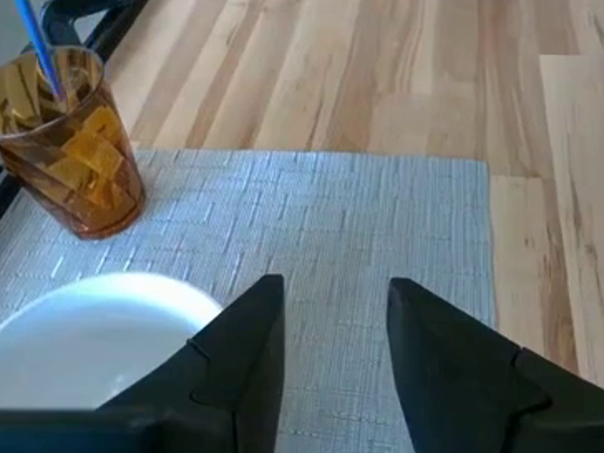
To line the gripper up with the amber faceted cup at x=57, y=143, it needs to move 15 centimetres left.
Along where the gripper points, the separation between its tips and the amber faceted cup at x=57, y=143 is 22 centimetres.
